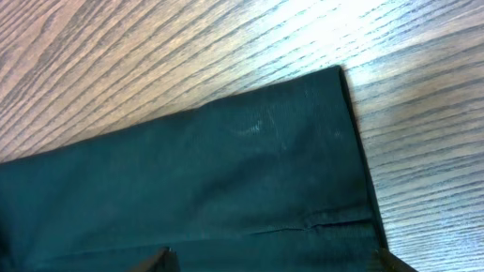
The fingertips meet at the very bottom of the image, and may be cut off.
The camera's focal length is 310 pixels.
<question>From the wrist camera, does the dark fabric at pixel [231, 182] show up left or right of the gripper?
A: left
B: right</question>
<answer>A</answer>
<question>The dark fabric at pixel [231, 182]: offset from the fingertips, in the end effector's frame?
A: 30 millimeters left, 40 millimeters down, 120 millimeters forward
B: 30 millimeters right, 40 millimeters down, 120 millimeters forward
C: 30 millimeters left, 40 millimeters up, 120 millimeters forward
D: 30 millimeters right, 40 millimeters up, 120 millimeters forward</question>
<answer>A</answer>
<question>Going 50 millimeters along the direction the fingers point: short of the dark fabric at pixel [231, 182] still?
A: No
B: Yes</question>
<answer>B</answer>
